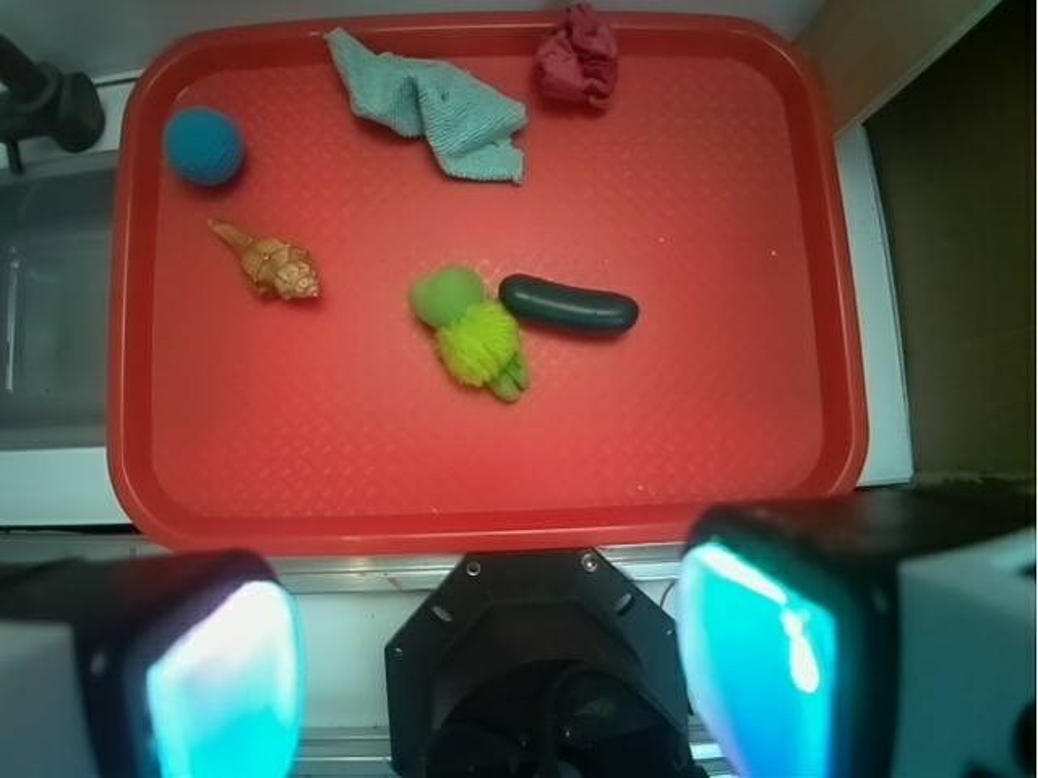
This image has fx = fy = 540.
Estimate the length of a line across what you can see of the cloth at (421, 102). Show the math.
True span: about 12.8 cm
Edge pixels: (331, 51), (523, 160)
Span in the image = sqrt((523 - 331)^2 + (160 - 51)^2) = 221 px
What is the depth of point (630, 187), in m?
0.311
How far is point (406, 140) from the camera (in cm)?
30.8
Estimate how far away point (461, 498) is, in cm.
29.3
